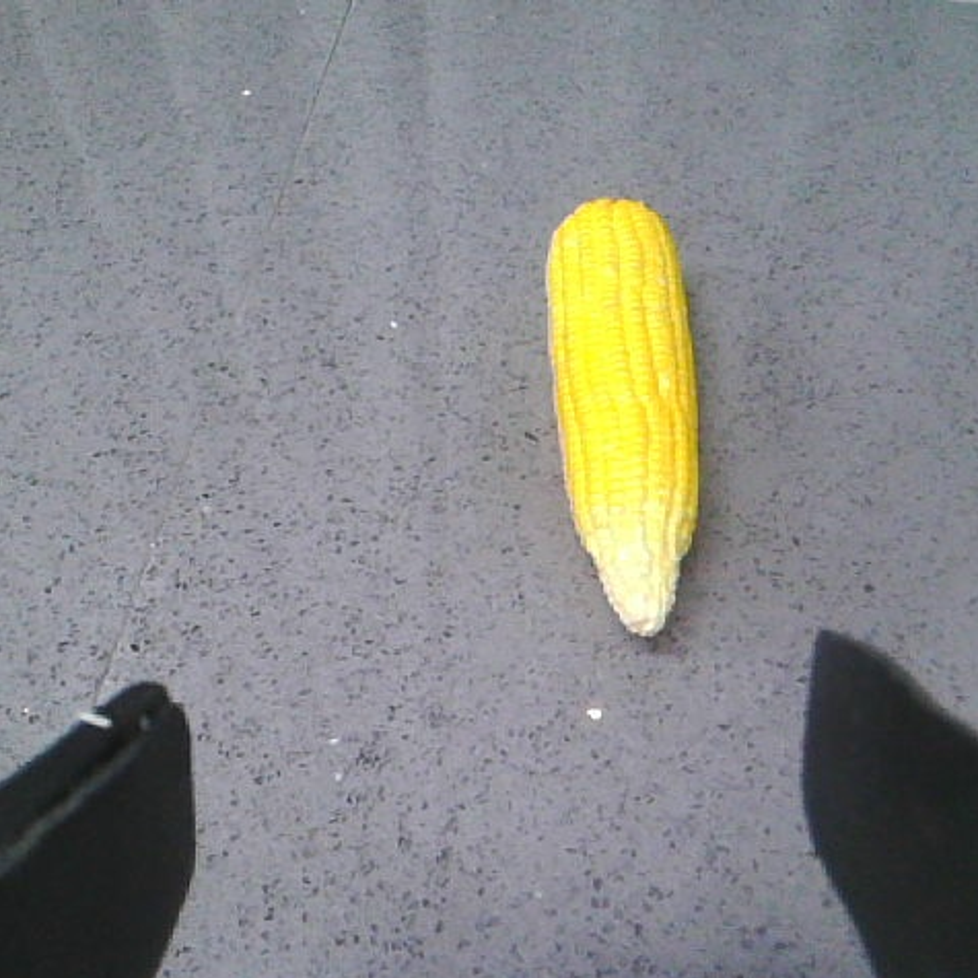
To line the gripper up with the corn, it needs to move 4.1 cm right.
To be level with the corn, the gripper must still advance 23.1 cm.
